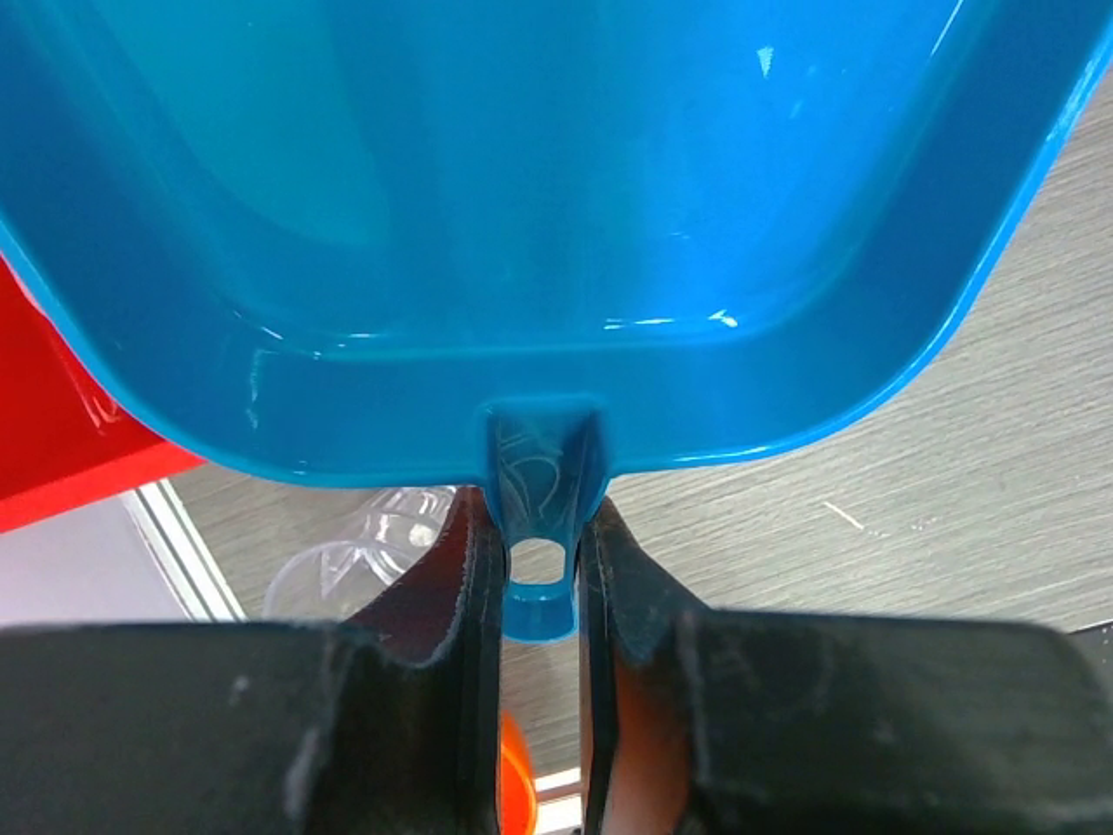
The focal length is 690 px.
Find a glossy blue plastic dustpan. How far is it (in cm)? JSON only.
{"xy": [531, 251], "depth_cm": 10.7}
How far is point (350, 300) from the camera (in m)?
0.110
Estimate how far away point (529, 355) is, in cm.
12.0
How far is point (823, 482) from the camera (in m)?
0.328
